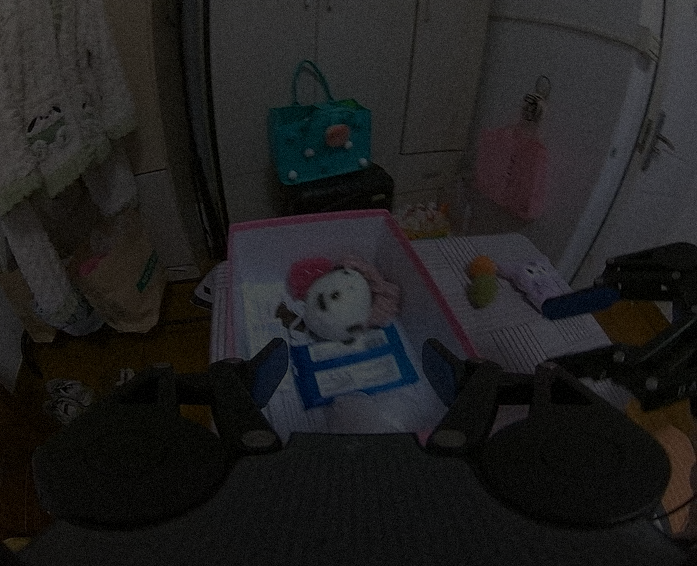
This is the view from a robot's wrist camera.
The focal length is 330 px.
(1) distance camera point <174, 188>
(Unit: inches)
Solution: 41.1
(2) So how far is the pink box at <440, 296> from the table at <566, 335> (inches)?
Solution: 10.9
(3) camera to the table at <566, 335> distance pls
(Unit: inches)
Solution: 16.5
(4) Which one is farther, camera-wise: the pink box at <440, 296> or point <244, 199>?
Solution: point <244, 199>
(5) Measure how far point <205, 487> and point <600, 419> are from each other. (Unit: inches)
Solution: 3.3
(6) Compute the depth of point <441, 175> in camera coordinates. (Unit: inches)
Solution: 54.6
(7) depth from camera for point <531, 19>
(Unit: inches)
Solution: 30.4
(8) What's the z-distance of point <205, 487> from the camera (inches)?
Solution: 1.7
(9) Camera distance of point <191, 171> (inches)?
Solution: 45.3
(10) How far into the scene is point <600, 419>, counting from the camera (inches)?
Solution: 2.1
